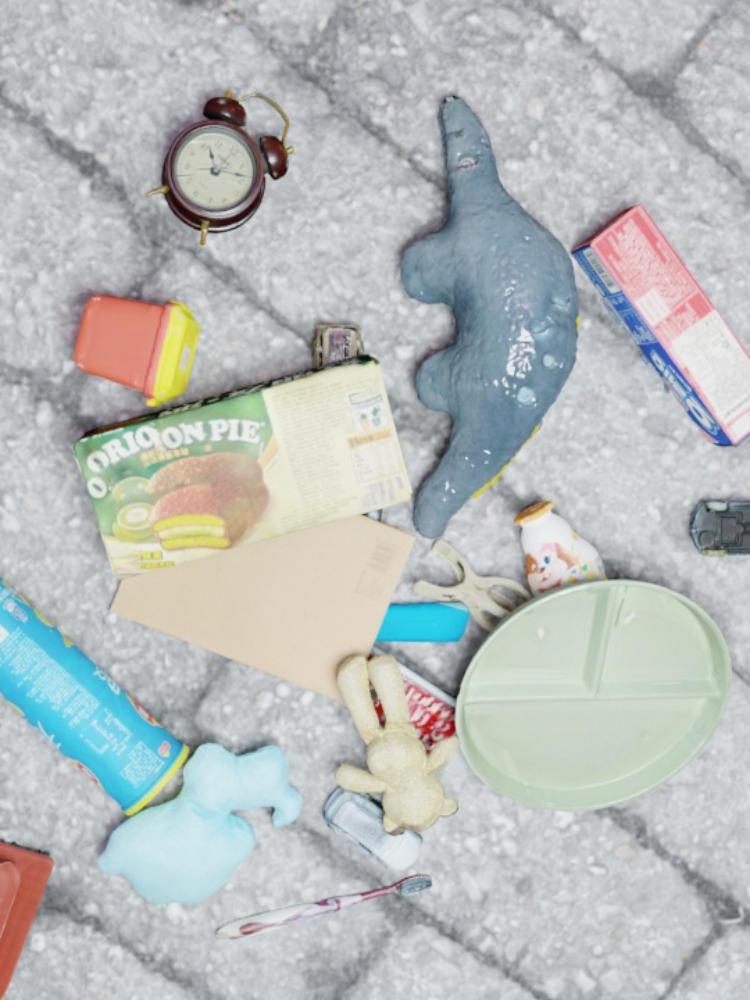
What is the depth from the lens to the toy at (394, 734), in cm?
102.7
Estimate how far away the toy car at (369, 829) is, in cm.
106.4
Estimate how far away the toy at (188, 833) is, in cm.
103.8
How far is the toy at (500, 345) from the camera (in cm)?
101.5
